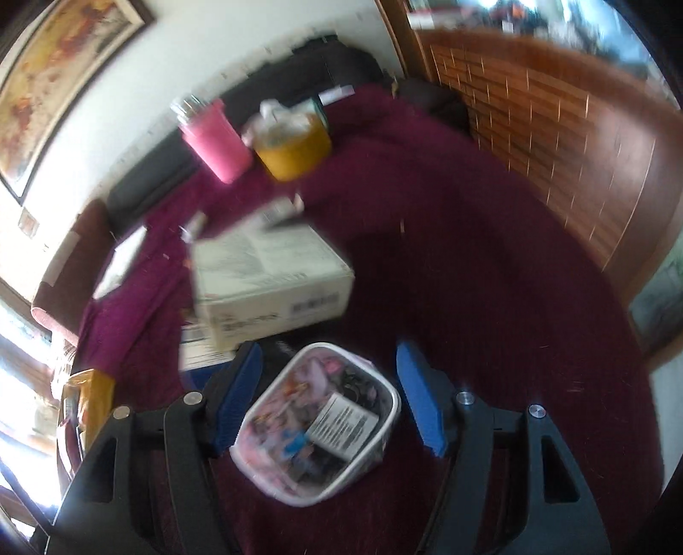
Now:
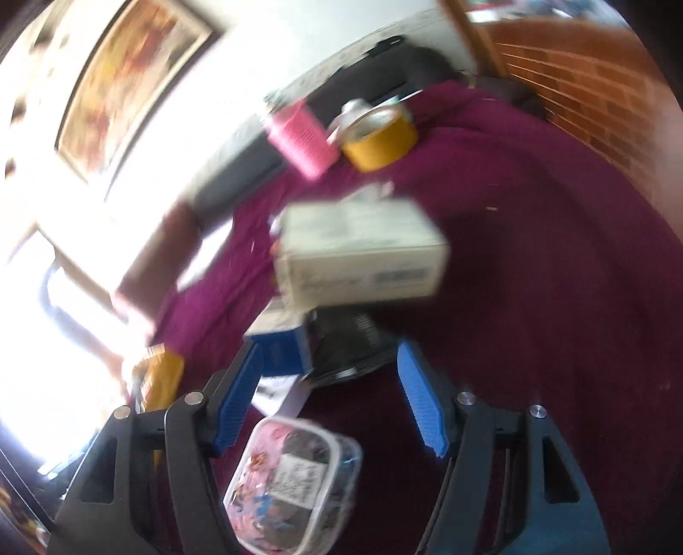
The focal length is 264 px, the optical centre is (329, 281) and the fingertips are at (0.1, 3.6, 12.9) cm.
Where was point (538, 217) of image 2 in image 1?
[448, 237]
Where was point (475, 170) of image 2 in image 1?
[388, 187]
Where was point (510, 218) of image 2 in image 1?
[418, 237]
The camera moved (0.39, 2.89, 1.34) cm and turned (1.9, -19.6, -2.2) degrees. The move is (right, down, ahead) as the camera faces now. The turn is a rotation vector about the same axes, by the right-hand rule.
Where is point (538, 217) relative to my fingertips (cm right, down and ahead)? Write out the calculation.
Same point in image 1: (448, 237)
Lens distortion: too large to triangulate
Depth by eye ≈ 17.2 cm
Right of the camera ≈ 18.3 cm
Down from the camera ≈ -5.6 cm
From the fingertips = (right, down, depth) - fingertips = (18.3, -5.6, 17.2) - (0.1, 3.6, 12.9) = (18.2, -9.2, 4.3) cm
Between the fingers? no
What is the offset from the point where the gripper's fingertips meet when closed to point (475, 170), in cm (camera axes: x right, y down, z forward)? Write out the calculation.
Same point in image 1: (388, 187)
Lens distortion: too large to triangulate
Depth by eye ≈ 25.5 cm
Right of the camera ≈ 17.2 cm
Down from the camera ≈ -13.0 cm
From the fingertips = (right, down, depth) - fingertips = (17.2, -13.0, 25.5) - (0.1, 3.6, 12.9) = (17.1, -16.6, 12.6) cm
Between the fingers? no
